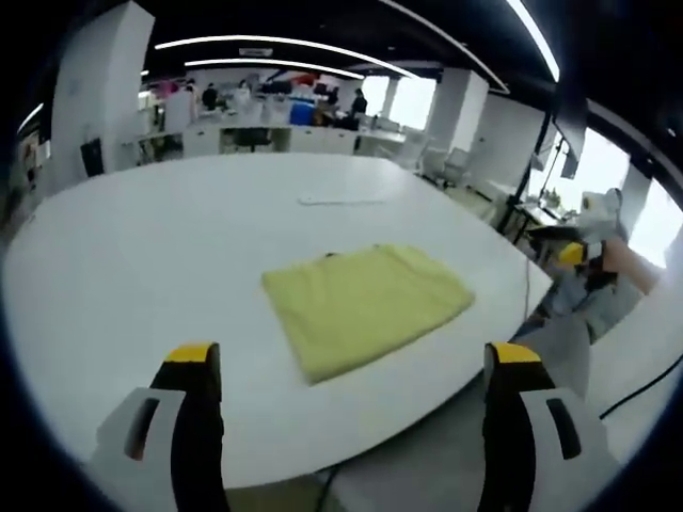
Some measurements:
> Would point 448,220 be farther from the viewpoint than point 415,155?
no
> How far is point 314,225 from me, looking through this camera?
54.5 cm
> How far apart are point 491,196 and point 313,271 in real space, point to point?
536.0 cm
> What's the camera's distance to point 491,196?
441.1 cm
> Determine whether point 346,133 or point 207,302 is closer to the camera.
point 207,302
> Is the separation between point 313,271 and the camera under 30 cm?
no
